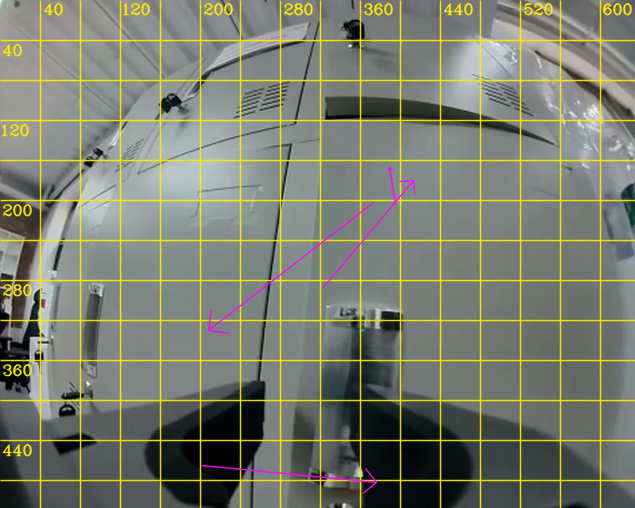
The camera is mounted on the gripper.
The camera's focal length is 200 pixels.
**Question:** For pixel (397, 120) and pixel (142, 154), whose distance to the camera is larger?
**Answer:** Pixel (142, 154)

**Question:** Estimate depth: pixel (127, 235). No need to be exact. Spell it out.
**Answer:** Twenty centimetres

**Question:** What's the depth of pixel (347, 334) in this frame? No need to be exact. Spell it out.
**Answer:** Eleven centimetres

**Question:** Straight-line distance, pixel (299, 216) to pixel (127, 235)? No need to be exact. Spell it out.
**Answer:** Twenty-three centimetres

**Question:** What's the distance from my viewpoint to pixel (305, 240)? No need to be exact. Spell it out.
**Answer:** Fifteen centimetres

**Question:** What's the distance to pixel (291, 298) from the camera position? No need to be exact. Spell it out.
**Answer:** Thirteen centimetres

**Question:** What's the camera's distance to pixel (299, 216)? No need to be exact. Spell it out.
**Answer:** Fifteen centimetres

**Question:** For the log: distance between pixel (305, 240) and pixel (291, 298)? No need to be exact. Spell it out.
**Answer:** Four centimetres

